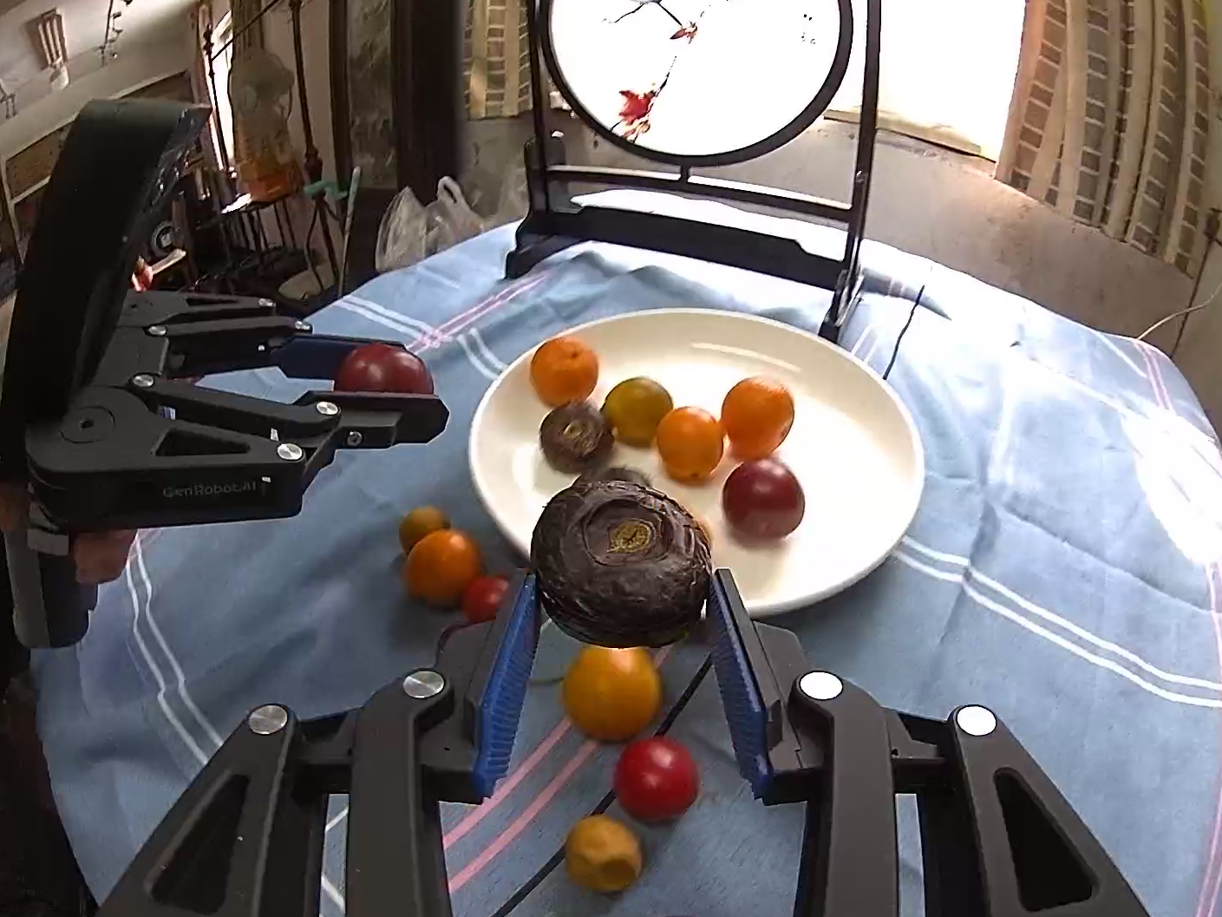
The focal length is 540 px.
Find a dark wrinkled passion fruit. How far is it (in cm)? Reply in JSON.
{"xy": [622, 566], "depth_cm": 11.7}
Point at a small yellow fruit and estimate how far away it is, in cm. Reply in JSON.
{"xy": [604, 853], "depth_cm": 13.7}
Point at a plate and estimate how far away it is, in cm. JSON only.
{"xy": [865, 397], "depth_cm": 31.7}
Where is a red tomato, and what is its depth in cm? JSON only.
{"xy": [656, 776], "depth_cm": 15.6}
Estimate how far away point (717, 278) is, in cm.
52.3
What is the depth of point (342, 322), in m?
0.47
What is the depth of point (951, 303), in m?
0.48
